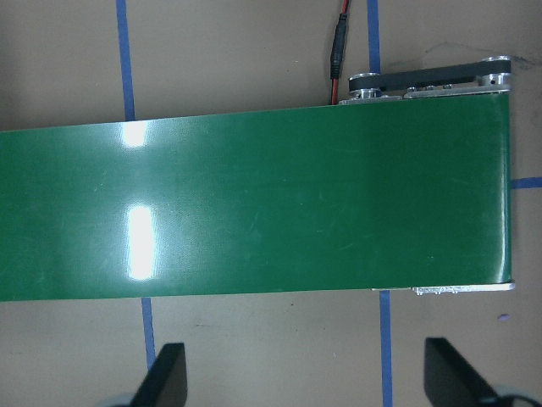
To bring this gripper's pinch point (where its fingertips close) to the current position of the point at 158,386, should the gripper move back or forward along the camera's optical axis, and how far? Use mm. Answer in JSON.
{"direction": "back", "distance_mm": 46}

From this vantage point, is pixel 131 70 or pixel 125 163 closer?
pixel 125 163

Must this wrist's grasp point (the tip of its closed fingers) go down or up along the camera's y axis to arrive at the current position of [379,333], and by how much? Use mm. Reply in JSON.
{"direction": "down", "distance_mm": 72}

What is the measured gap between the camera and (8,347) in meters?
0.42

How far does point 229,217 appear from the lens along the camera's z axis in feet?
1.07

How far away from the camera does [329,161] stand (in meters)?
0.32

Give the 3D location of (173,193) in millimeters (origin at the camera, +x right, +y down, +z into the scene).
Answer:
(-86, -6, 328)

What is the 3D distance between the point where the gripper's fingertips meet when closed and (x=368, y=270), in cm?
17.1

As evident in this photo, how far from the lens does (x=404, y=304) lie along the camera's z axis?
0.39 m

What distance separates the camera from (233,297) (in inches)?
15.72

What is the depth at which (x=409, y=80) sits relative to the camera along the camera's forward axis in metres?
0.32

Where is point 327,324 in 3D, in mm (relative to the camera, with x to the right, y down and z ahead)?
(51, 124, 394)

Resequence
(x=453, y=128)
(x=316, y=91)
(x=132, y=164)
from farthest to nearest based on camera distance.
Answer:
(x=316, y=91) > (x=132, y=164) > (x=453, y=128)

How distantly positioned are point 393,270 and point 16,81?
40.9cm

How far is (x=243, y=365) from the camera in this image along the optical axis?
40.5 centimetres

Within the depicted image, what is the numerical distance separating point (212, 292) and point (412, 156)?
197mm

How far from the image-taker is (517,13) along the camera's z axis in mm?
355

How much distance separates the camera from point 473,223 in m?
0.31

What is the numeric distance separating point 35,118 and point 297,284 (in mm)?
315

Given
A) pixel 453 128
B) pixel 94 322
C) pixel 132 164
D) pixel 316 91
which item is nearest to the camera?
pixel 453 128

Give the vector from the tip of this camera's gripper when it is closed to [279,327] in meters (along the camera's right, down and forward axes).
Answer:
(-0.007, 0.069, 0.238)

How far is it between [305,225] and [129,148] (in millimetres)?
160

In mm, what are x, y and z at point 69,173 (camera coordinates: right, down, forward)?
(-176, -23, 332)

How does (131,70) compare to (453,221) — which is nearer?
(453,221)

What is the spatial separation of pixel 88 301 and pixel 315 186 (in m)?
0.28

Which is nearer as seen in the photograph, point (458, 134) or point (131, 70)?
point (458, 134)

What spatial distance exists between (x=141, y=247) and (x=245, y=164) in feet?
0.37
